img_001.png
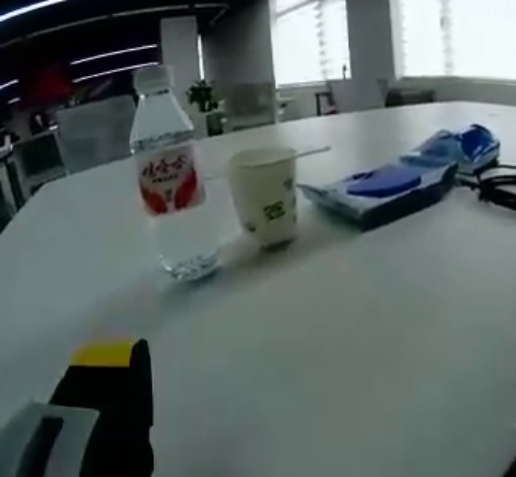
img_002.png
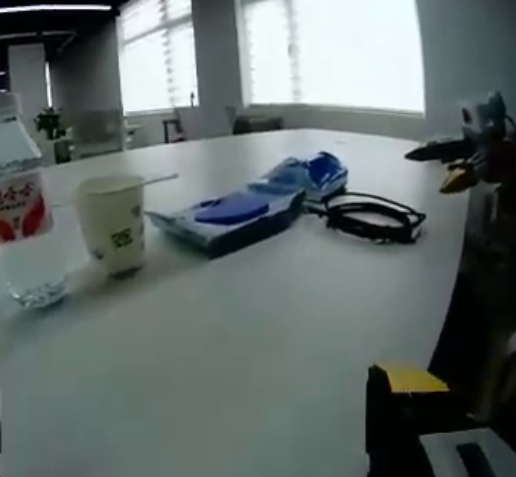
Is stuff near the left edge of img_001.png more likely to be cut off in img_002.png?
Yes.
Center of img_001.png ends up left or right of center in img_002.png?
Left.
